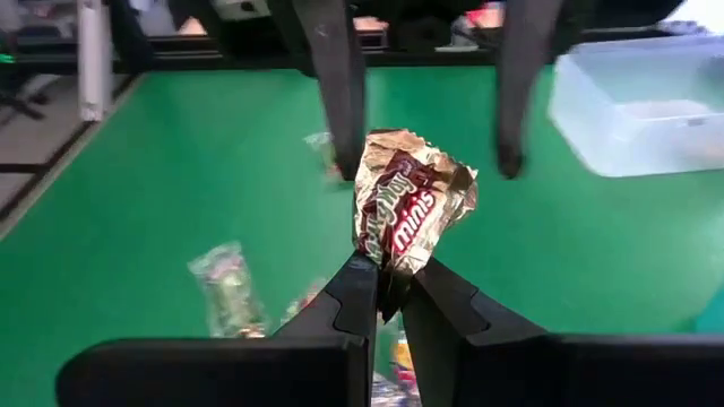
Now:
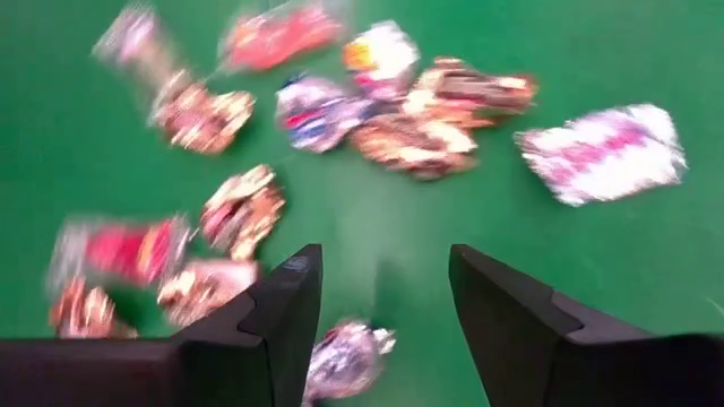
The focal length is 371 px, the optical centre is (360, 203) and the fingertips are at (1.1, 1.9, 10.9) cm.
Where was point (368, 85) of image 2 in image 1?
[409, 384]
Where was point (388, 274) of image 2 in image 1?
out of view
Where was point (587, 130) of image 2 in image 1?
out of view
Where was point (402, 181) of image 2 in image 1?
out of view
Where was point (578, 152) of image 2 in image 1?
out of view
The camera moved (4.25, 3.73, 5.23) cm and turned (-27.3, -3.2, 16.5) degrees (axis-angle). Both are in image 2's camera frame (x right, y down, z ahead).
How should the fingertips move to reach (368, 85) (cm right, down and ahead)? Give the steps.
Match in image 1: (409, 384)
Lens distortion: small
Corrected for the turn = (409, 384) rotated by (27.3, 3.2, -16.5) degrees = (446, 176)
Parallax in y = 176 − 85 = 91 px
Pixels from centre = 176 − 203 = -27 px
Depth = (focal length × move down − pixels from centre × move ahead) / parallax = (371 × 3.73 − (-27) × 5.23) / 91 = (1383.83 − (-141.21)) / 91 = 1525.04 / 91 = 16.8 cm
Right of the camera = (x − centre x) × depth / focal length = (368 − 360) × 16.8 / 371 = 0.4 cm
Down from the camera = (y − centre y) × depth / focal length = (85 − 203) × 16.8 / 371 = -5.3 cm
From the fingertips = (right, down, depth) − fingertips = (0.4, -5.3, 16.8) − (1.1, 1.9, 10.9) = (-0.7, -7.2, 5.9) cm
Between the fingers? no
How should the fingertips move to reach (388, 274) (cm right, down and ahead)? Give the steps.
Match in image 1: out of view, so can't triangulate
Depth by eye ≈ 15.9 cm
Right of the camera = (x − centre x) × depth / focal length = (388 − 360) × 15.9 / 371 = 1.2 cm
Down from the camera = (y − centre y) × depth / focal length = (274 − 203) × 15.9 / 371 = 3.0 cm
From the fingertips = (right, down, depth) − fingertips = (1.2, 3.0, 15.9) − (1.1, 1.9, 10.9) = (0.1, 1.1, 5.0) cm
Between the fingers? no
